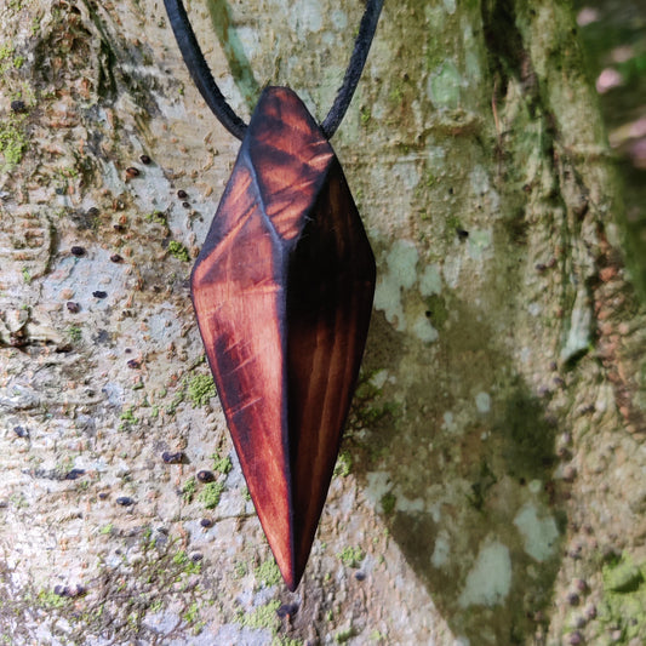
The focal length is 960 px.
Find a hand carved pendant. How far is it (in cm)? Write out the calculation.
Location: (285, 316)
Opposite edges: (281, 87), (292, 589)
Span in pixels = sqrt((292 - 281)^2 + (589 - 87)^2) = 502 px
Physical span: about 6.5 cm
Depth = focal length * physical span / span in pixels = 960 * 6.5 / 502 = 12.4 cm
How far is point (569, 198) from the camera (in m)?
0.171
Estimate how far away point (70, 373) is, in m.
0.139
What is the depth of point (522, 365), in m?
0.161
